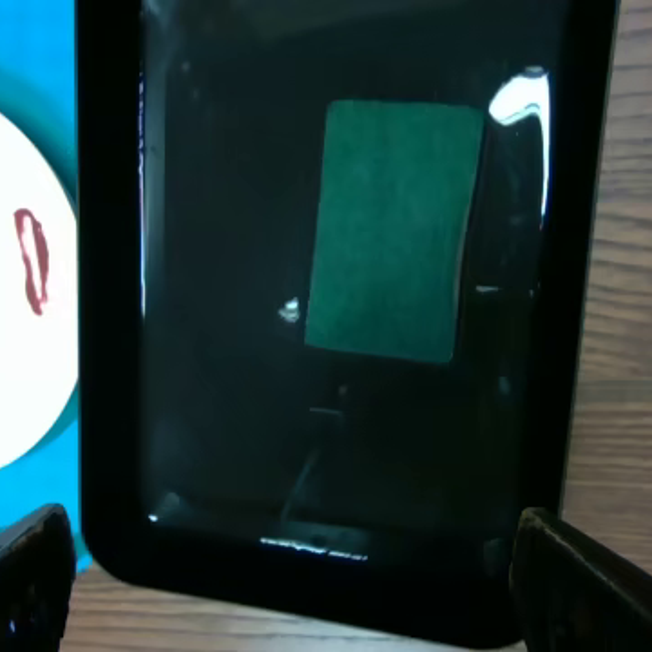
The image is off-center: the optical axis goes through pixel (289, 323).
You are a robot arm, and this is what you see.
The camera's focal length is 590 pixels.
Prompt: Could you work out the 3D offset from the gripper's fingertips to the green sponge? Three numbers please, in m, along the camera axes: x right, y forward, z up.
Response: (0.040, 0.113, 0.097)

